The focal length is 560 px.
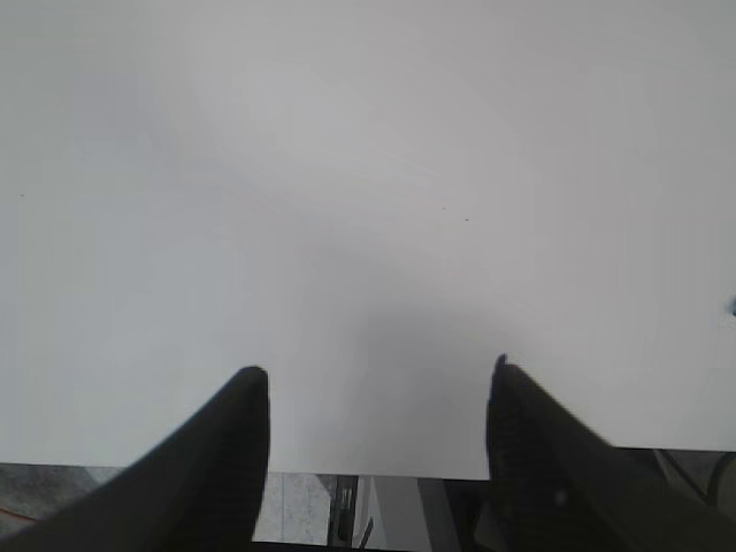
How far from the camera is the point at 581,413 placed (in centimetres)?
34.3

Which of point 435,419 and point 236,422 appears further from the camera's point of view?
point 435,419

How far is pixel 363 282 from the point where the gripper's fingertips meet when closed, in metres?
0.208

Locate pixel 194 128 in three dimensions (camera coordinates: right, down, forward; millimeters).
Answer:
(-96, -71, 314)

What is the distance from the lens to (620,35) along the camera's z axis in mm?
314

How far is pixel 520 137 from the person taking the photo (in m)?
0.319

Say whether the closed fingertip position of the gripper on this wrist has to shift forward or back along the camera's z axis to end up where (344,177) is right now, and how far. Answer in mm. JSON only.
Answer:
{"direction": "forward", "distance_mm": 199}

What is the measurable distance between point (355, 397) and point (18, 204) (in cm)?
21.9

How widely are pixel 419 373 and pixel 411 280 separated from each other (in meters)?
0.056

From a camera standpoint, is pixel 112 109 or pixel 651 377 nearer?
pixel 112 109

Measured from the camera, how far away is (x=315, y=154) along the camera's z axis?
1.043ft

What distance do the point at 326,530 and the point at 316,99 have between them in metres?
1.304

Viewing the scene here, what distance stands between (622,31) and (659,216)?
4.15 inches

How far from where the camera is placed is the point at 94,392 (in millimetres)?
333

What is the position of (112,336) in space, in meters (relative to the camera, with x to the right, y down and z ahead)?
(-0.148, 0.046, 0.329)

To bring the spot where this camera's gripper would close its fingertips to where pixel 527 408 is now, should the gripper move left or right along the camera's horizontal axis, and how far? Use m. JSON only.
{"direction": "right", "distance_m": 0.025}

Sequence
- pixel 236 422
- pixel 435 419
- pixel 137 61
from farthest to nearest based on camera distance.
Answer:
pixel 435 419 → pixel 137 61 → pixel 236 422

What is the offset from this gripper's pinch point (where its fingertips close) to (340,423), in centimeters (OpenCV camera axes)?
(-1.9, 6.9, 21.9)

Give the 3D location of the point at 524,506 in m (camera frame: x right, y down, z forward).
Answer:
(0.026, 0.042, 0.097)

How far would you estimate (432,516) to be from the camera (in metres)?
0.790

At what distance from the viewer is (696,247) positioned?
0.331 meters

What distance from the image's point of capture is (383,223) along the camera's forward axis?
32.4 centimetres

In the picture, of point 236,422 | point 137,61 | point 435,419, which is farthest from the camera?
point 435,419

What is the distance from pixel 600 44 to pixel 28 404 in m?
0.385

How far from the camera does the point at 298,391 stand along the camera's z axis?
33.6cm

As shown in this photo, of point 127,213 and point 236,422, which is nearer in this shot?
point 236,422

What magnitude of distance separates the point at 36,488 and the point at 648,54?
1.464 meters
